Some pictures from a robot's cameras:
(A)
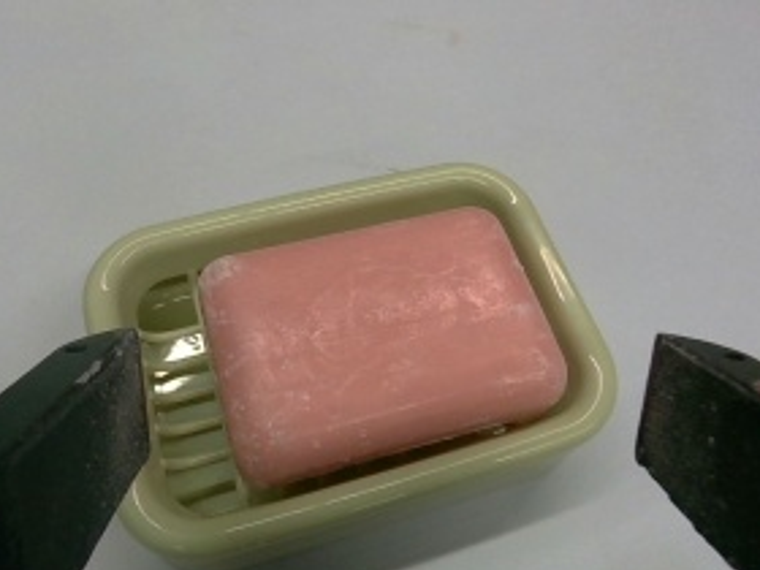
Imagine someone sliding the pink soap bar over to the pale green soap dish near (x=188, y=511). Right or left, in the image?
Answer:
left
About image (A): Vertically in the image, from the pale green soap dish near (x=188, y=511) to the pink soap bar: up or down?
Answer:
up
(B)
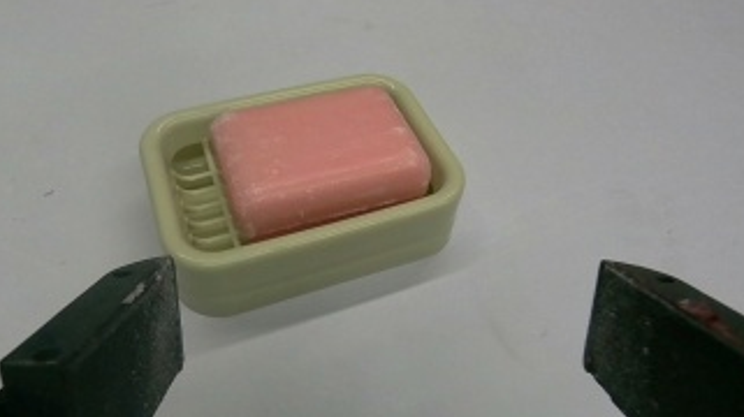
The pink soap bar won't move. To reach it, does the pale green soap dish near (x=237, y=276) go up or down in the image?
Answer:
up
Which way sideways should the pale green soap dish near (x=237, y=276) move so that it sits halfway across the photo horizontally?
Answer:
right
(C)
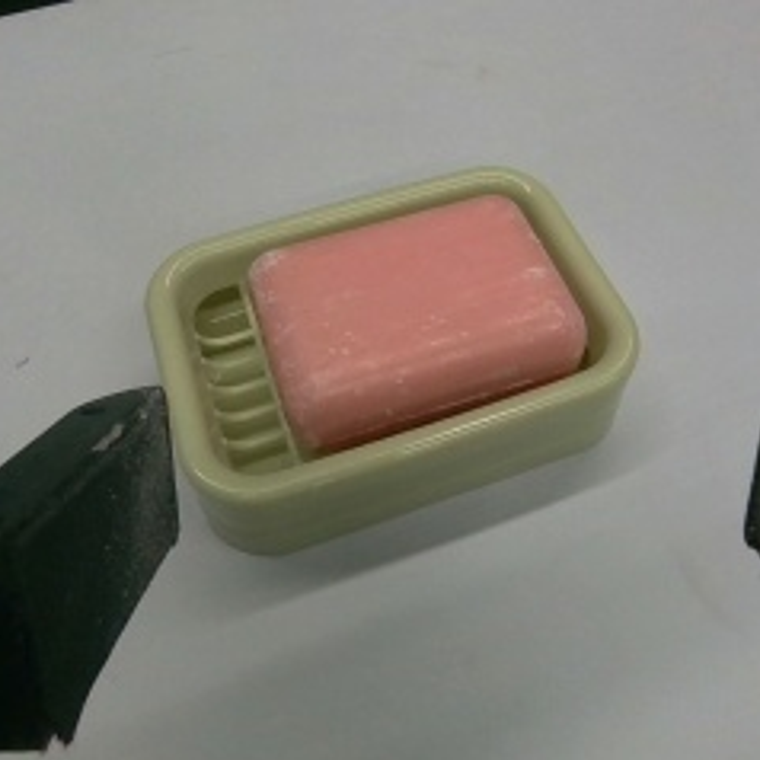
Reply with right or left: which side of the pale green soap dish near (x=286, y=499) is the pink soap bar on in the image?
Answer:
right
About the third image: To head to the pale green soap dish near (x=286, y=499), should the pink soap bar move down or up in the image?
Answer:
down
